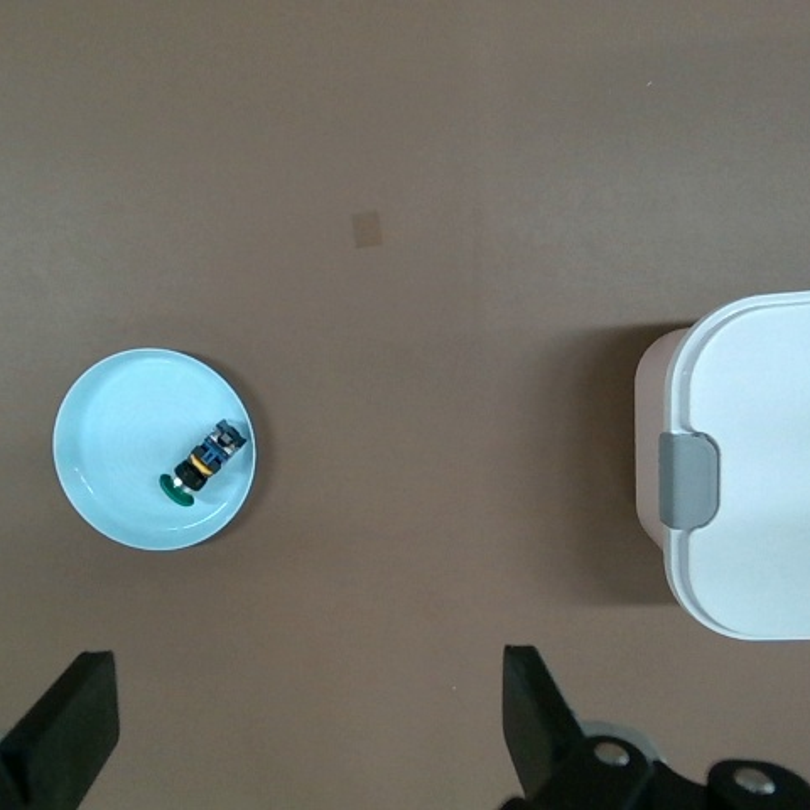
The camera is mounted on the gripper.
[request] From the wrist camera view, how far is the box at (772, 475) from the fingertips? Answer in m. A rough figure will do.
[reply] 0.39 m
